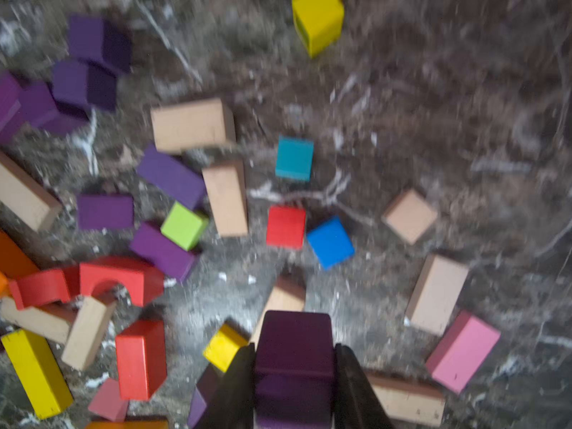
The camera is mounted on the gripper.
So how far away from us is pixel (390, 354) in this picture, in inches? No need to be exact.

9 in

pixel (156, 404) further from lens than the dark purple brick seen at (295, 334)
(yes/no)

yes

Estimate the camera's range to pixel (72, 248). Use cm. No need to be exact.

25 cm

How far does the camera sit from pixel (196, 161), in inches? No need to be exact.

9 in

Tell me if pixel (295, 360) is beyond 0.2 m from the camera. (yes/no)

no

